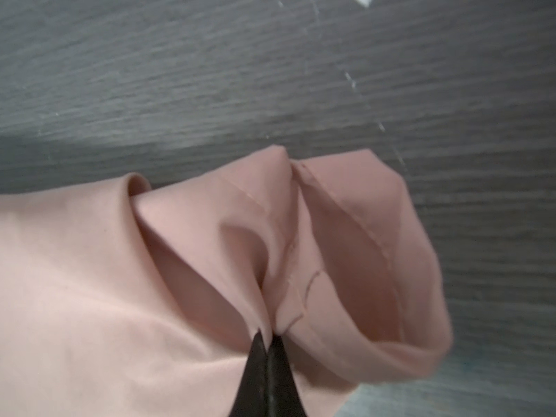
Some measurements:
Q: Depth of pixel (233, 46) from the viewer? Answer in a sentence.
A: Its depth is about 8.8 cm.
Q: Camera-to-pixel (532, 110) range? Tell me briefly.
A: Close to 7.0 cm.
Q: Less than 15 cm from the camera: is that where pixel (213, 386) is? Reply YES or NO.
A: YES.
